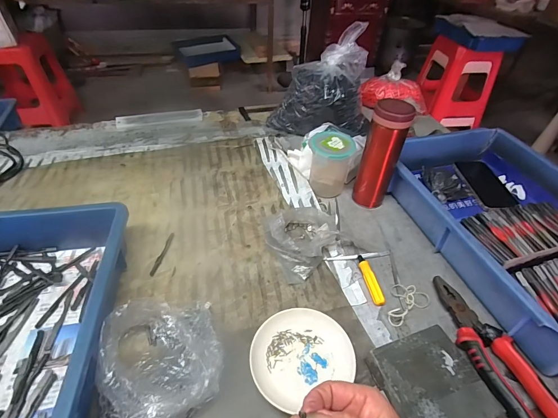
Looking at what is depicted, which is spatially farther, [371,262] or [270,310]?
[371,262]

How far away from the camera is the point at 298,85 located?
70.6 centimetres

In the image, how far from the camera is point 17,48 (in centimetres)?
156.4

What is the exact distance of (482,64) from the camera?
1.962 meters

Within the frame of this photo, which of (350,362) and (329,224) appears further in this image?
(329,224)

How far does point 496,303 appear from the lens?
0.428 m

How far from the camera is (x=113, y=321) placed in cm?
36.3

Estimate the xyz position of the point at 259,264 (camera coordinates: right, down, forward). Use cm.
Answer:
(-3.1, 8.6, 49.4)

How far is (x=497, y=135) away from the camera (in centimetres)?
68.8

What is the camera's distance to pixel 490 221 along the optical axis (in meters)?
0.544

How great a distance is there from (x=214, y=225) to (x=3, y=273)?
29.4cm

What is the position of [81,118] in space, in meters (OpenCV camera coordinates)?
(-1.227, -0.564, 2.006)

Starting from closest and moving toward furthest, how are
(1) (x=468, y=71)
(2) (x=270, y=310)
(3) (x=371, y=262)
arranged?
(2) (x=270, y=310) < (3) (x=371, y=262) < (1) (x=468, y=71)

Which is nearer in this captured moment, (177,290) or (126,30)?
(177,290)

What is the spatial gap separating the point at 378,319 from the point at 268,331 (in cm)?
15.1

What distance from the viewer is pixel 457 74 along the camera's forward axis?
6.337 feet

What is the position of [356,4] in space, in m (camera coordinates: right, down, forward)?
(0.594, -1.564, 2.465)

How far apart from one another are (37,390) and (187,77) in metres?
2.333

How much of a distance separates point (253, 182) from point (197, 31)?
2306mm

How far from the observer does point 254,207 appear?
23.11 inches

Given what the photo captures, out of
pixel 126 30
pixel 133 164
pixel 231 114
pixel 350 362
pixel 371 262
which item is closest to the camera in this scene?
pixel 350 362

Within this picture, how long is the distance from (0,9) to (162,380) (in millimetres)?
1938

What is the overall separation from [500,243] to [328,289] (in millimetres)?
295
